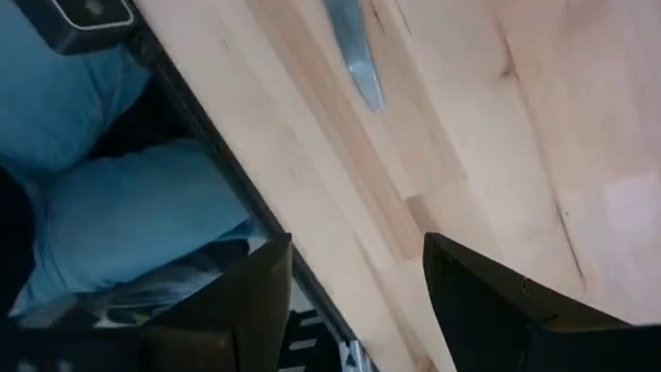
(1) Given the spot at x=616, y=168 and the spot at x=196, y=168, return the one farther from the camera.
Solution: spot at x=196, y=168
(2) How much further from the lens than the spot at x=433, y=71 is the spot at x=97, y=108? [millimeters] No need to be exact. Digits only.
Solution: 98
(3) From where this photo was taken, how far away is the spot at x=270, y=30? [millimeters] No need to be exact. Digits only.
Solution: 217
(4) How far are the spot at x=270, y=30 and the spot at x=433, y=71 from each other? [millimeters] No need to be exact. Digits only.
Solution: 98
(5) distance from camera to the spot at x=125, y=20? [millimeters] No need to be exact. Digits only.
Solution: 220
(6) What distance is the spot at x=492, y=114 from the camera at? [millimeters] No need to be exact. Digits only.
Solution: 203
